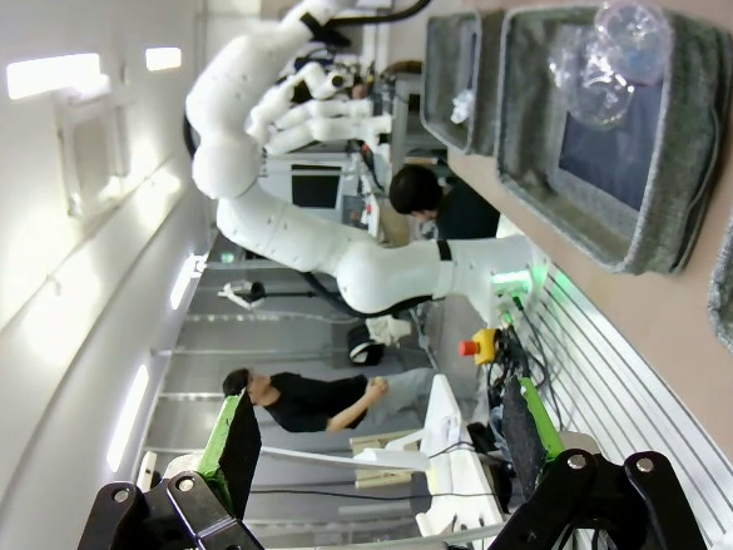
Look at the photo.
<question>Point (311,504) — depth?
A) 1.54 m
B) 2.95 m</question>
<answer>B)</answer>
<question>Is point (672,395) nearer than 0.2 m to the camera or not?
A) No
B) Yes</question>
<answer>A)</answer>
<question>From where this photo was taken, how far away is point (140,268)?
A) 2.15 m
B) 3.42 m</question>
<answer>B)</answer>
